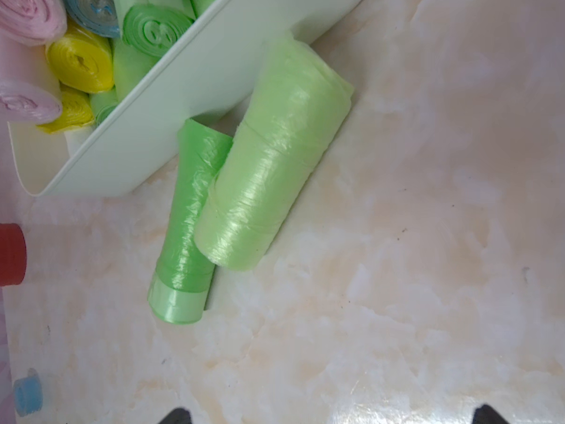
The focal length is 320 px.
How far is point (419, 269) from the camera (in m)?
0.191
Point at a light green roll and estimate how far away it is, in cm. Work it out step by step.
Location: (299, 106)
Endpoints: (229, 268), (319, 57)
Span in the image = sqrt((319 - 229)^2 + (268 - 57)^2) = 229 px
True span ≈ 13.3 cm
Depth = focal length * true span / span in the image = 320 * 13.3 / 229 = 18.6 cm
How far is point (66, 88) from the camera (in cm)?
26.8
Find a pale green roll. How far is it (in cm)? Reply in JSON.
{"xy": [155, 12], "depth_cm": 18.4}
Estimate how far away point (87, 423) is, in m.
0.405
